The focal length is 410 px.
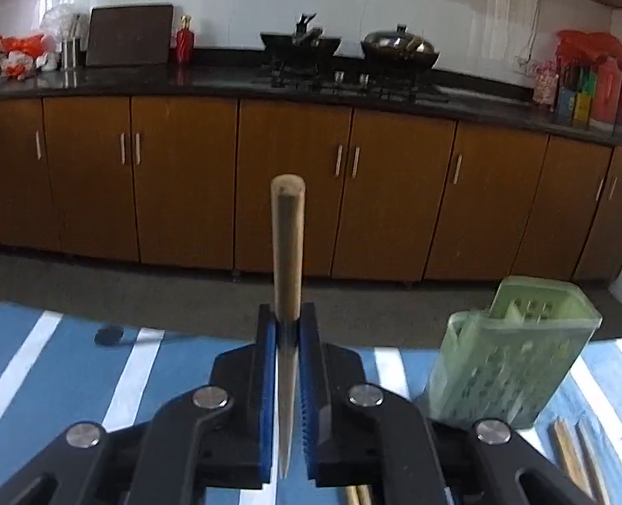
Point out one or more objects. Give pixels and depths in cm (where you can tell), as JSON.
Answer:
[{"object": "pale green holder", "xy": [510, 355], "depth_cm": 29.9}, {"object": "wooden chopstick", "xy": [288, 248]}]

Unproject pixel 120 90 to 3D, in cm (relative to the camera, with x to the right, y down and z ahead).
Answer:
(-64.1, -54.0, 120.8)

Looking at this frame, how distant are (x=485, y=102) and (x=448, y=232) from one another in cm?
60.0

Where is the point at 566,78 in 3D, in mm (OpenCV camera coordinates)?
(1295, -831, 1631)

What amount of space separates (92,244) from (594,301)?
2.31 metres

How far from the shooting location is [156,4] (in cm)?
150.0

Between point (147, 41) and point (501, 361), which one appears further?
point (147, 41)

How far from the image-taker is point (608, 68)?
1.38 meters

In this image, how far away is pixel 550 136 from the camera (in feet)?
4.42

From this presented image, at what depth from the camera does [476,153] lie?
1.38 m

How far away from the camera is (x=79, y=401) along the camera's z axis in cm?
33.1

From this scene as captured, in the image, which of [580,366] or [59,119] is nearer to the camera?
[580,366]

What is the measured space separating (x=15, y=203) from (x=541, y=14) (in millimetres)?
2634

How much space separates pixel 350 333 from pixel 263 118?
2.594 feet

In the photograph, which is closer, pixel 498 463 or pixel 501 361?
pixel 498 463

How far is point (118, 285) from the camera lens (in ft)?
4.90

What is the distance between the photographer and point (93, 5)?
1.50m

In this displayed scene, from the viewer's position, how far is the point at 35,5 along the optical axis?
145.3cm
